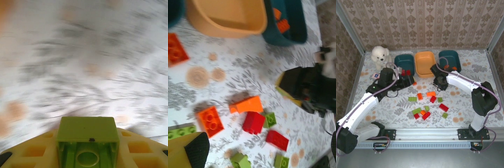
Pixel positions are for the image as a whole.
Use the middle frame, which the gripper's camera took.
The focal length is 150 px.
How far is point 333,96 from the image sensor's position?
0.22 meters

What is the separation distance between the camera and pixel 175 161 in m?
0.07

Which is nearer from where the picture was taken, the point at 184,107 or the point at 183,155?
the point at 183,155

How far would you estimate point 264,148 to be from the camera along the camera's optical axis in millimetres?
359

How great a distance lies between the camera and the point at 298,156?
438 millimetres

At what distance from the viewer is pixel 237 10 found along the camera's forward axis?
14.31 inches

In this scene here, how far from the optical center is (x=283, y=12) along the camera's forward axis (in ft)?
1.62

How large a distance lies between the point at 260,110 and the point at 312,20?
1.779 feet

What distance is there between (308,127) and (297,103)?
0.828 feet

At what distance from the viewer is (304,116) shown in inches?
19.30

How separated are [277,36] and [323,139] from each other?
443mm

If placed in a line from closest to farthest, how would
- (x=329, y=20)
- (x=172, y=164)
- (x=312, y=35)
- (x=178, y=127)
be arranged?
(x=172, y=164) → (x=178, y=127) → (x=312, y=35) → (x=329, y=20)

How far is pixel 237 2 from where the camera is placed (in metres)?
0.37

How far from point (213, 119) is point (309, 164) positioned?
38.6cm

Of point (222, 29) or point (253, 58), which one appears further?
point (253, 58)

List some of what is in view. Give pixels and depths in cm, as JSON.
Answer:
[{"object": "orange brick", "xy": [247, 105], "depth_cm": 30.6}]

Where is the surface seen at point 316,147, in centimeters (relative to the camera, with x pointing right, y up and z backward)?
(23.5, -23.5, -51.2)

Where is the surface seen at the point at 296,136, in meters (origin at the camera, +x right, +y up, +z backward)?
(0.139, -0.165, -0.446)
